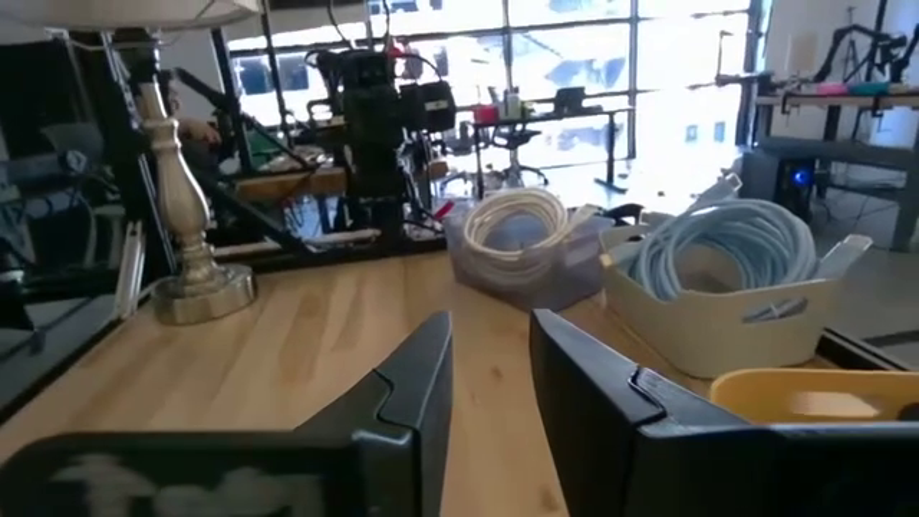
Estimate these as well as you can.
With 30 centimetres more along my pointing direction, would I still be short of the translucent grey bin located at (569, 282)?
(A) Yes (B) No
A
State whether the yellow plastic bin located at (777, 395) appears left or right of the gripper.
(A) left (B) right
B
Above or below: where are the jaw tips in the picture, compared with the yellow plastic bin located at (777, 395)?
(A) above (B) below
A
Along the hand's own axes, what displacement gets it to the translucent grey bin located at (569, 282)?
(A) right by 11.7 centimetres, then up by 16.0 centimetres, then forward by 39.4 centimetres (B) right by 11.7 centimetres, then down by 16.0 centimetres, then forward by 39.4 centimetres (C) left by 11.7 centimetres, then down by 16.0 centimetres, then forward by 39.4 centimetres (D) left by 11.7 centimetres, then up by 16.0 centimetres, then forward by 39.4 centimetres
B
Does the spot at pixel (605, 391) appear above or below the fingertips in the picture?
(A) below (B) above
A
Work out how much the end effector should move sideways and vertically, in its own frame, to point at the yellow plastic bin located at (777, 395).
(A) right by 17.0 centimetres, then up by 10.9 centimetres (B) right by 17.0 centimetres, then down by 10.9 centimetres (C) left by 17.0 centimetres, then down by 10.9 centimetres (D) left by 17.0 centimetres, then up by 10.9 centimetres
B
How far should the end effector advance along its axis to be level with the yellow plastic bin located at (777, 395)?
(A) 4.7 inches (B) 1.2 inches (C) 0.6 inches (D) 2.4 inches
A
